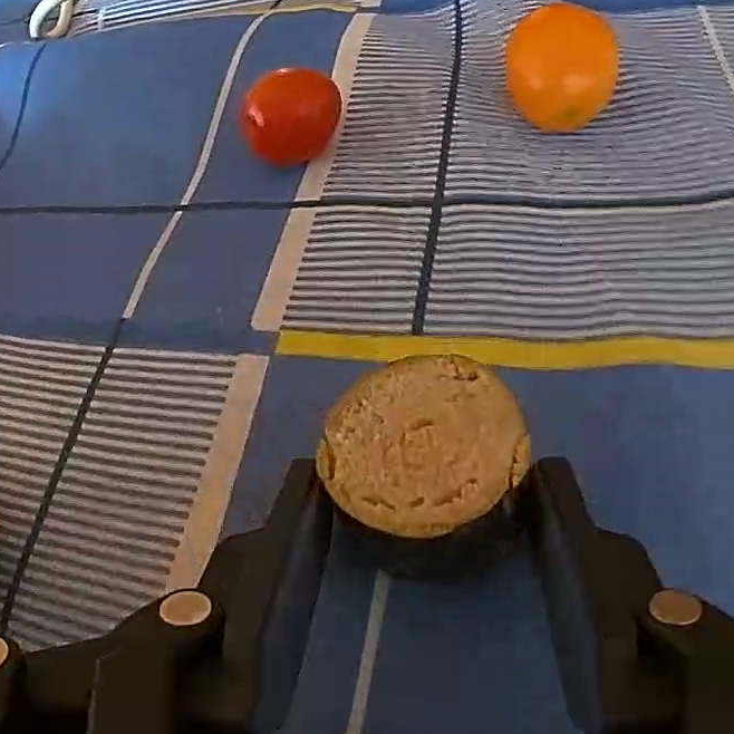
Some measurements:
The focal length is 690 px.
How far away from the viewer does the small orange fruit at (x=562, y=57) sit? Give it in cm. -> 17.5 cm
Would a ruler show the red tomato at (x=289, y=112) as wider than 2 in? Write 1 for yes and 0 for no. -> 0
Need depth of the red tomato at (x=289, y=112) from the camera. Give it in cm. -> 18.2 cm
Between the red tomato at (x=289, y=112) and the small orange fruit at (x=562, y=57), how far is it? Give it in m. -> 0.076 m
